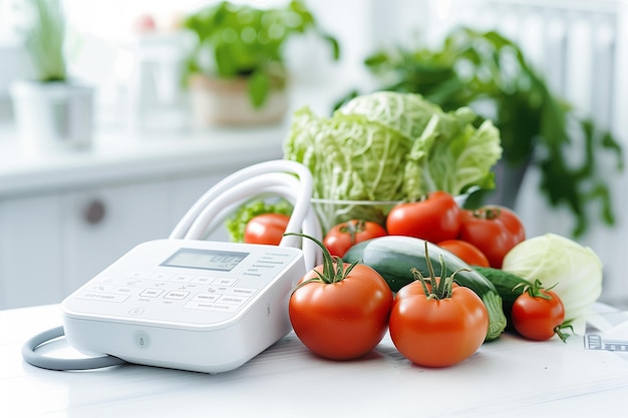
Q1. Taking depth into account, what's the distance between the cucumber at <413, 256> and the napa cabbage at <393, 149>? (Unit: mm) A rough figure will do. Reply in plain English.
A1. Around 223 mm, point to point.

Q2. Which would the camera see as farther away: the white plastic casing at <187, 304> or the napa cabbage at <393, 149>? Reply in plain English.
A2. the napa cabbage

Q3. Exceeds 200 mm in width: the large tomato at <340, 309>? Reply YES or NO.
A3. NO

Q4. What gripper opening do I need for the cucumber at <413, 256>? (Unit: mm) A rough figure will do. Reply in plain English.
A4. That'd be about 48 mm.

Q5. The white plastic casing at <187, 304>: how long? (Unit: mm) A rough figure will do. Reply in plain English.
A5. Around 177 mm, longest side.

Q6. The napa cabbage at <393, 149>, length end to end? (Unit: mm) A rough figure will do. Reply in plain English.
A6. Looks like 212 mm.

